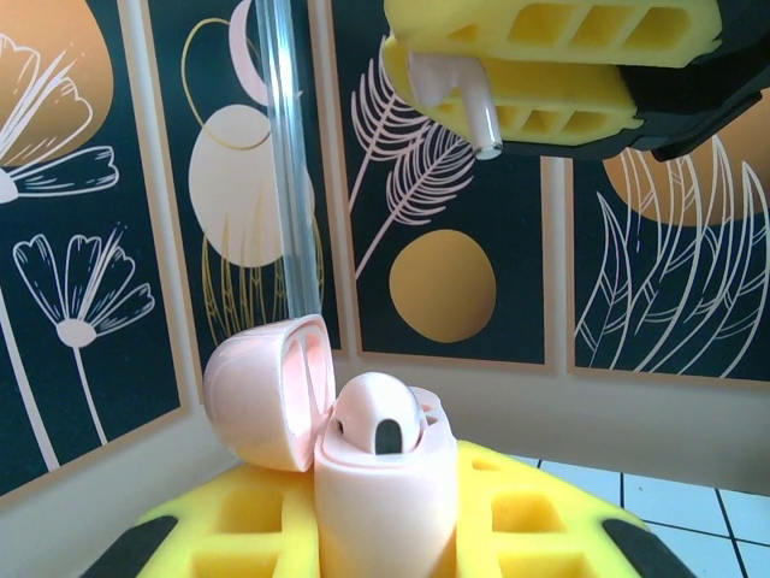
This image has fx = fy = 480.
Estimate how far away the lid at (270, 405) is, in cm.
6.8
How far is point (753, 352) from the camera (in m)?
0.582
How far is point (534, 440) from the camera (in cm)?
72.3
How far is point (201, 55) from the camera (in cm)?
66.2
